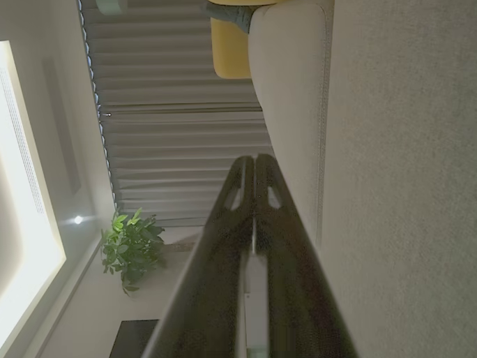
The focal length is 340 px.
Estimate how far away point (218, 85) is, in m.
3.927
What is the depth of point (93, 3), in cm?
359.9
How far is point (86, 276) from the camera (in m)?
3.783
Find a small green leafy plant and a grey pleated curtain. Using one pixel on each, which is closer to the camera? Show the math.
Small green leafy plant: at (132, 247), depth ~ 358.0 cm
Grey pleated curtain: at (167, 103), depth ~ 399.5 cm
Comparison: 358.0 < 399.5
Answer: small green leafy plant
